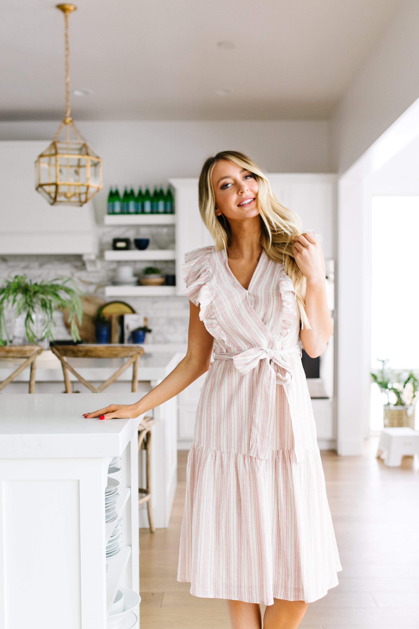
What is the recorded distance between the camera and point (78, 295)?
568 centimetres

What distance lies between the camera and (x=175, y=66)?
15.1 ft

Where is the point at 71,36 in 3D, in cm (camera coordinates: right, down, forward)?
(-83, -167, 407)

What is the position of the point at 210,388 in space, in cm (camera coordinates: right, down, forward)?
(0, 19, 167)

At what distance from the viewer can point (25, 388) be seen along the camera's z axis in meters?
3.61

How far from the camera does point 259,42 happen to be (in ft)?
13.7

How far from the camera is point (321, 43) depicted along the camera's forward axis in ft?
13.7

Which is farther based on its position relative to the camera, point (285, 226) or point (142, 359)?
point (142, 359)

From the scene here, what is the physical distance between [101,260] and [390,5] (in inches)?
127

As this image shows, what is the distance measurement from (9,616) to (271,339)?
2.92 ft

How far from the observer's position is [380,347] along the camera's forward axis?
20.3 ft

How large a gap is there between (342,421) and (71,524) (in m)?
4.16

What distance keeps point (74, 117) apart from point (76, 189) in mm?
1689

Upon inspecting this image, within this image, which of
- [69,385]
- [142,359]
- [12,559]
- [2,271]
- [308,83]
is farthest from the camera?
[2,271]

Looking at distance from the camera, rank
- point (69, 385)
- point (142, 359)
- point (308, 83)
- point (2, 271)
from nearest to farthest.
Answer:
point (69, 385) < point (142, 359) < point (308, 83) < point (2, 271)

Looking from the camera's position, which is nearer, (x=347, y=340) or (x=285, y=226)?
(x=285, y=226)

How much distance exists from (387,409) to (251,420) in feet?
14.0

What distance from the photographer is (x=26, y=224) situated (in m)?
5.52

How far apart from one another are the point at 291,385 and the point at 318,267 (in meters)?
0.29

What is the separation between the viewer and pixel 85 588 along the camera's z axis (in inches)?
58.9

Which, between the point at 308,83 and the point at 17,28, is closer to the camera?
the point at 17,28

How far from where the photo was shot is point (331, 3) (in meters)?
3.64

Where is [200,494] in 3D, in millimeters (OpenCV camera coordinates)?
(-21, 447, 1632)
